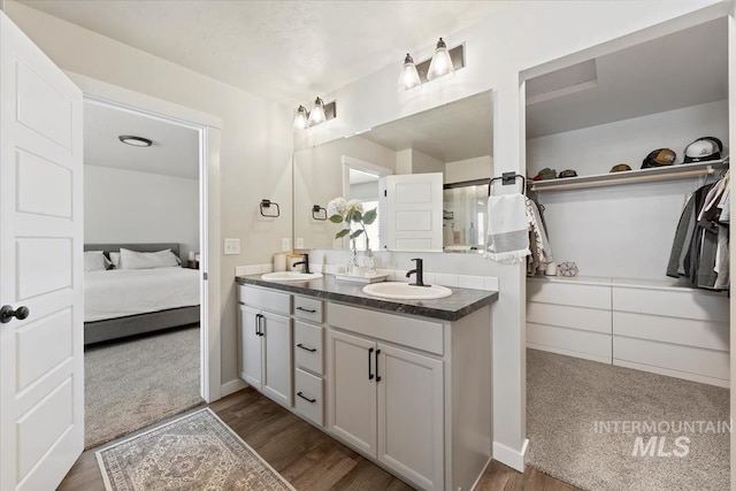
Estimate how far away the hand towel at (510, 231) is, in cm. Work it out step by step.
Edges: (506, 193), (507, 261)
True span ≈ 35.0 cm
Span in the image = √((507 − 506)² + (261 − 193)²) = 68 px
Focal length ≈ 310 px
Depth = focal length × true span / span in the image = 310 × 35.0 / 68 = 159.6 cm
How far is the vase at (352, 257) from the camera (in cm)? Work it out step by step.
Edges: (354, 238), (352, 273)
True span ≈ 25.3 cm
Span in the image = √((354 − 352)² + (273 − 238)²) = 35 px
Depth = focal length × true span / span in the image = 310 × 25.3 / 35 = 224.1 cm
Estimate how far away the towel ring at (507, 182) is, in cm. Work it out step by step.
Edges: (488, 183), (526, 183)
True span ≈ 19.7 cm
Span in the image = 526 − 488 = 38 px
Depth = focal length × true span / span in the image = 310 × 19.7 / 38 = 160.7 cm
